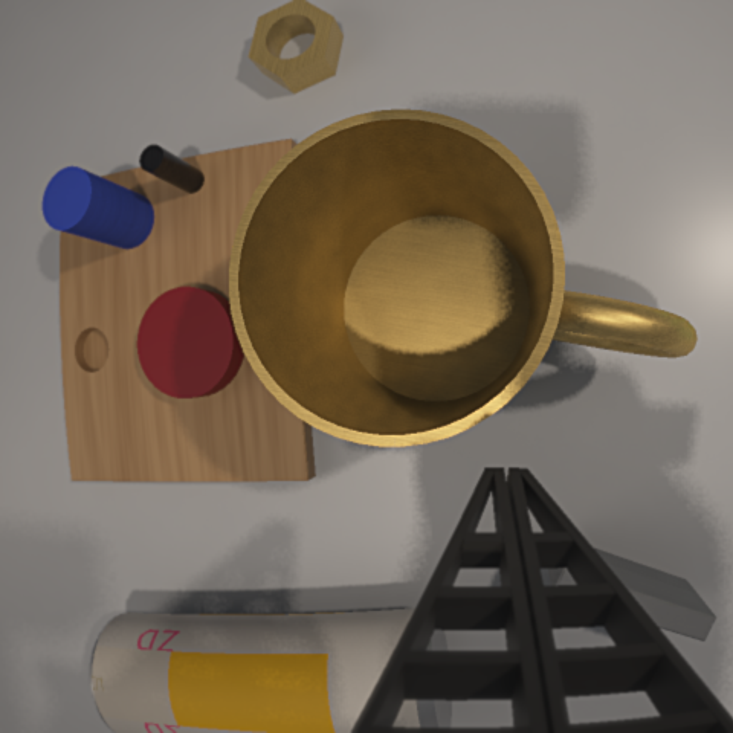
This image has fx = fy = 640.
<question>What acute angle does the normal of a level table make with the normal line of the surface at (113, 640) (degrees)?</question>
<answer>57°.</answer>
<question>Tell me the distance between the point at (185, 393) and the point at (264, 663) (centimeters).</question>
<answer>10.0 cm.</answer>
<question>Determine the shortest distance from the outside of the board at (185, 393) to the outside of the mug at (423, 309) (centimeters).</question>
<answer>1.4 cm.</answer>
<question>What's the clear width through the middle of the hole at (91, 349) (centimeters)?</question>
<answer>1.9 cm.</answer>
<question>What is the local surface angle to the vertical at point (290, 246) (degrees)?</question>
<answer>0°.</answer>
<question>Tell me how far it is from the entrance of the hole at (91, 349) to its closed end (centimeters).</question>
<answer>0.6 cm.</answer>
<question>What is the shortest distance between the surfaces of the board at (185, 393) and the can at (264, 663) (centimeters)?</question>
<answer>4.9 cm.</answer>
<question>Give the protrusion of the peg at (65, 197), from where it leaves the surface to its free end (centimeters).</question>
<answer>4.4 cm.</answer>
